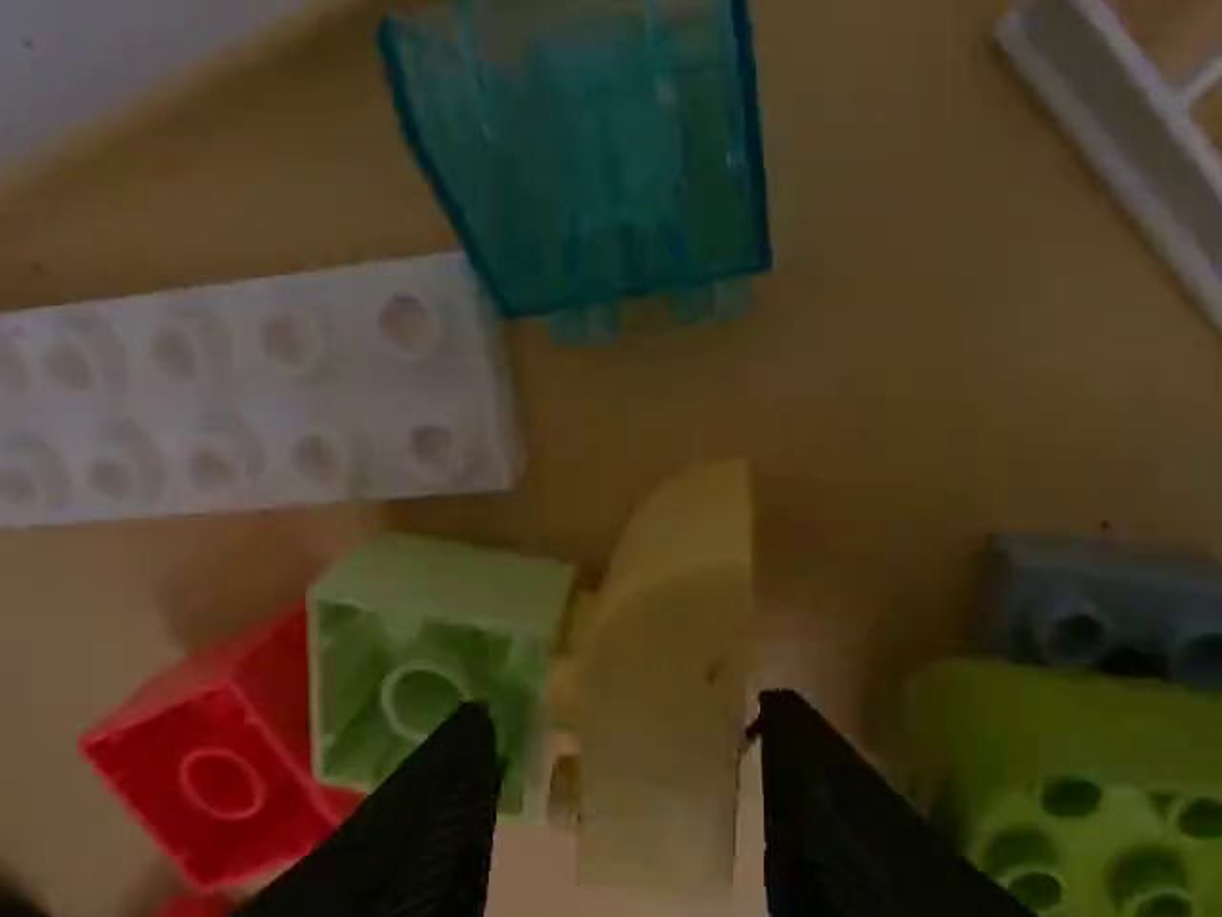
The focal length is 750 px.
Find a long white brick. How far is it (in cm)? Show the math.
Pixel: (249, 392)
Edge pixels: (245, 281), (263, 508)
Size in the image = sqrt((263 - 245)^2 + (508 - 281)^2) = 228 px
Actual size: about 3.3 cm
Depth = focal length * actual size / size in the image = 750 * 3.3 / 228 = 10.9 cm
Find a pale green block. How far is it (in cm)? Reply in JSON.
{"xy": [430, 658], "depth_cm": 9.5}
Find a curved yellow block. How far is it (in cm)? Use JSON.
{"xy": [659, 707], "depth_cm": 8.4}
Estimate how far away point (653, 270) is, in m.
0.084
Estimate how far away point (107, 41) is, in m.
0.098
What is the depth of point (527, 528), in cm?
11.5
